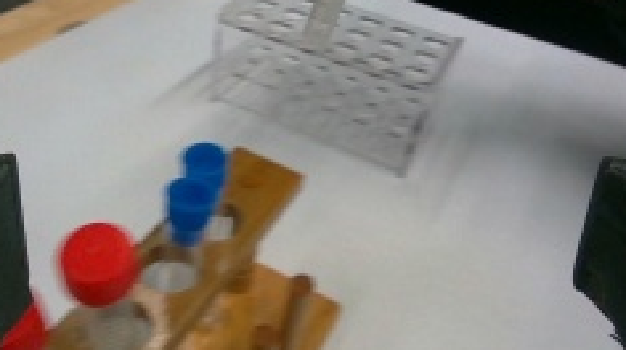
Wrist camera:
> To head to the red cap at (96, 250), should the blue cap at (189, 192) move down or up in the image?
down
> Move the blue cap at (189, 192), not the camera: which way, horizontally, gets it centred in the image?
right
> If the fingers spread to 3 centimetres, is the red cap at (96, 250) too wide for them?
no
